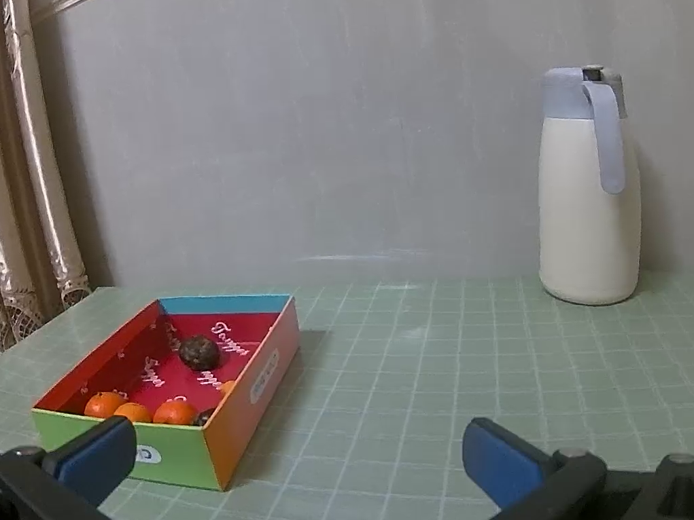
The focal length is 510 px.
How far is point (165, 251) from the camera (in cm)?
84.7
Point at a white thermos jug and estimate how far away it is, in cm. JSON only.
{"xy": [591, 197], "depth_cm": 46.3}
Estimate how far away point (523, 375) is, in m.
0.418
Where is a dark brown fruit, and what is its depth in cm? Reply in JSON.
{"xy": [198, 351], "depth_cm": 50.9}
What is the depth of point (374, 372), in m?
0.470
